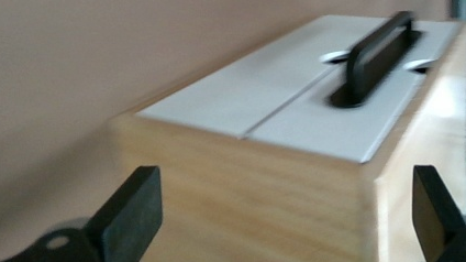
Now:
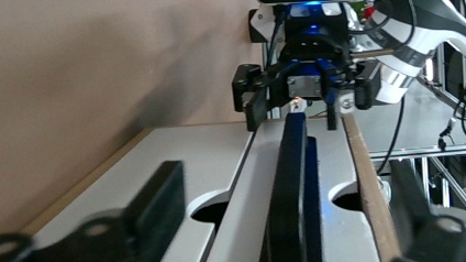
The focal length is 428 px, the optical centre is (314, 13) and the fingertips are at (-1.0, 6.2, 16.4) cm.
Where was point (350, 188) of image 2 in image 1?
[429, 64]
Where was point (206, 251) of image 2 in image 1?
[321, 76]
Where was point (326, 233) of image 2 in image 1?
[386, 79]
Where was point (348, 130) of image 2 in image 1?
[458, 31]
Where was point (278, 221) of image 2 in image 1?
[349, 62]
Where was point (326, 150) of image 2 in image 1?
[431, 41]
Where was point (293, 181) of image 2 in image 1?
[369, 42]
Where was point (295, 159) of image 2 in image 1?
[380, 33]
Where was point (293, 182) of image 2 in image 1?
[368, 43]
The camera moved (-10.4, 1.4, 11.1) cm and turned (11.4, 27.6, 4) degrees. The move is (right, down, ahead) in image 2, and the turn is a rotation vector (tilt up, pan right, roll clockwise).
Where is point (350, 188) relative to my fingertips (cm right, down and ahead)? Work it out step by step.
Same point in image 1: (429, 64)
Lens distortion: small
With the camera's turn undone = (429, 64) rotated by (-11.4, -27.6, -4) degrees = (225, 153)
Parallax in x = 225 − 350 = -125 px
Pixels from centre = 225 − 314 = -89 px
Depth = (focal length × move right − pixels from centre × move ahead) ÷ parallax = (428 × (-10.4) − (-89) × 11.1) ÷ (-125) = (-4451.2 − (-987.9)) ÷ (-125) = -3463.3 ÷ (-125) = 27.7 cm
Right of the camera = (x − centre x) × depth ÷ focal length = (350 − 314) × 27.7 ÷ 428 = 2.3 cm
Down from the camera = (y − centre y) × depth ÷ focal length = (188 − 13) × 27.7 ÷ 428 = 11.3 cm
From the fingertips = (right, down, depth) − fingertips = (2.3, 11.3, 27.7) − (-1.0, 6.2, 16.4) = (3.3, 5.1, 11.3) cm
Would closing now pinch that exact spot? no
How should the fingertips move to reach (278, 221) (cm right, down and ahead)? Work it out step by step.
Same point in image 1: (349, 62)
Lens distortion: small
With the camera's turn undone = (349, 62) rotated by (-11.4, -27.6, -4) degrees = (136, 166)
Parallax in x = 136 − 278 = -142 px
Pixels from centre = 136 − 314 = -178 px
Depth = (focal length × move right − pixels from centre × move ahead) ÷ parallax = (428 × (-10.4) − (-178) × 11.1) ÷ (-142) = (-4451.2 − (-1975.8)) ÷ (-142) = -2475.4 ÷ (-142) = 17.4 cm
Right of the camera = (x − centre x) × depth ÷ focal length = (278 − 314) × 17.4 ÷ 428 = -1.5 cm
Down from the camera = (y − centre y) × depth ÷ focal length = (221 − 13) × 17.4 ÷ 428 = 8.5 cm
From the fingertips = (right, down, depth) − fingertips = (-1.5, 8.5, 17.4) − (-1.0, 6.2, 16.4) = (-0.5, 2.3, 1.0) cm
Would closing now pinch that exact spot? no
